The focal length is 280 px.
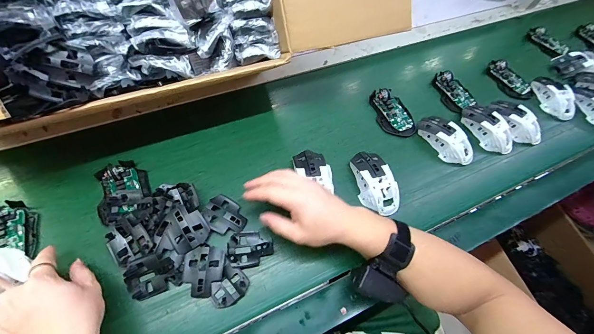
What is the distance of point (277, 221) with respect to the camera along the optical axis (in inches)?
14.66

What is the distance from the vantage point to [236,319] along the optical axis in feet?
1.22

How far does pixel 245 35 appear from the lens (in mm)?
434

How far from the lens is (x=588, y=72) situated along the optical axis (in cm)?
63.7

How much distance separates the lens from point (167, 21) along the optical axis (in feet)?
1.26

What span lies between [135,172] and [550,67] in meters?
0.93

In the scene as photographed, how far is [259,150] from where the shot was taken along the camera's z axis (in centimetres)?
50.3

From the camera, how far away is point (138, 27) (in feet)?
1.24

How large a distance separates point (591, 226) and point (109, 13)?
165.4 cm

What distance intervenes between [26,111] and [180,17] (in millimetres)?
222

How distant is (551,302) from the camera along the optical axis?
3.496 feet

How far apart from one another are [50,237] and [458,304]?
1.847 feet

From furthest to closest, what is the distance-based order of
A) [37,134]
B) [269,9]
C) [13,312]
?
1. [37,134]
2. [269,9]
3. [13,312]

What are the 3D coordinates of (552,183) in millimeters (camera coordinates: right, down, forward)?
(486, 32, 528)

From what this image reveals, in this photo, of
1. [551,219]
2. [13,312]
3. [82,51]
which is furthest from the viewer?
[551,219]

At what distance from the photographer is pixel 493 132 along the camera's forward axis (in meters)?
0.53

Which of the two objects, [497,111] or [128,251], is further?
[497,111]

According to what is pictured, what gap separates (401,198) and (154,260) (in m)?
0.39

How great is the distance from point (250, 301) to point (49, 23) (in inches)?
17.55

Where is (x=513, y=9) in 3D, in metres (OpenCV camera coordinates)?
(0.607, -0.443, 0.779)

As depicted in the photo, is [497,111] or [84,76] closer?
[84,76]

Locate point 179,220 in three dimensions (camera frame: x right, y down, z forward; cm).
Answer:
(-16.9, 7.7, 39.8)

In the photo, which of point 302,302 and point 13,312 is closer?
point 13,312
